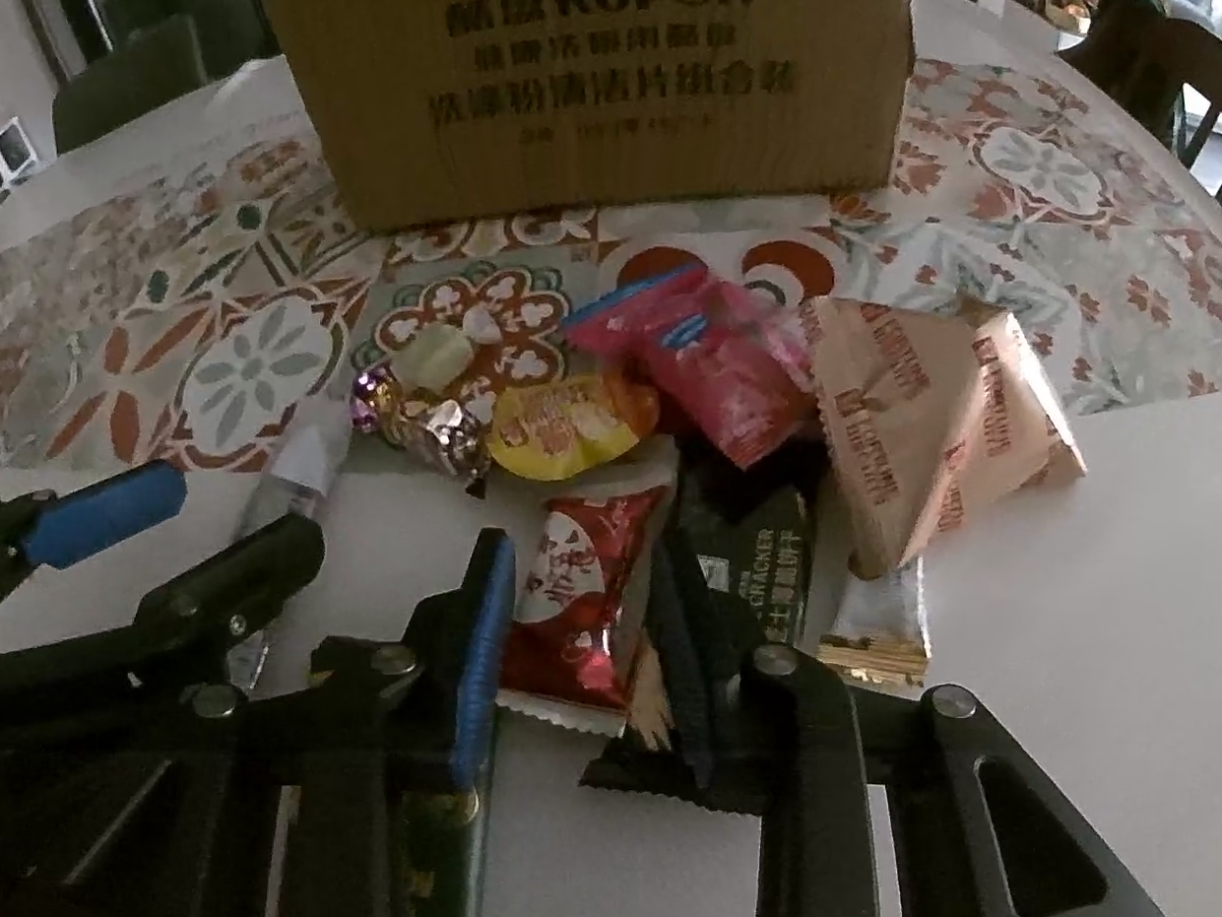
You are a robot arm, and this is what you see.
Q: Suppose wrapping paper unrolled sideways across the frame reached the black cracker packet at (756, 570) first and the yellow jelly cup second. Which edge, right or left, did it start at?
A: right
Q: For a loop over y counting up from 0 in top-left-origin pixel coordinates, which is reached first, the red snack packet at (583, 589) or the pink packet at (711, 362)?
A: the pink packet
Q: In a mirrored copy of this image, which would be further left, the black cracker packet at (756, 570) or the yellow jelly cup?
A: the black cracker packet
